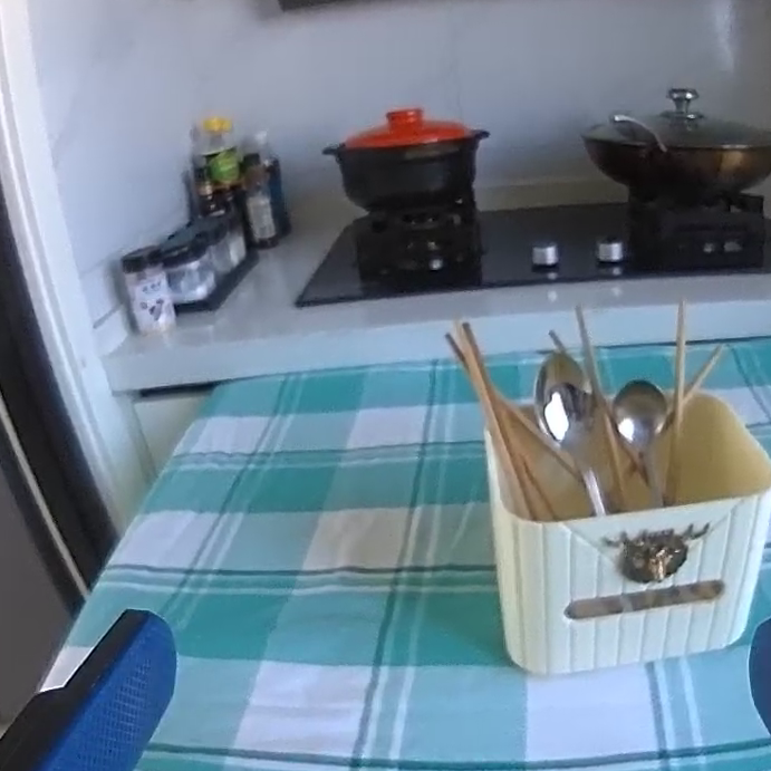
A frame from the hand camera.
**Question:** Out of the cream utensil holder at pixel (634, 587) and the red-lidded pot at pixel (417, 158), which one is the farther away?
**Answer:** the red-lidded pot

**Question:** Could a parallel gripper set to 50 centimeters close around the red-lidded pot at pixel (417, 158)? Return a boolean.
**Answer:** true

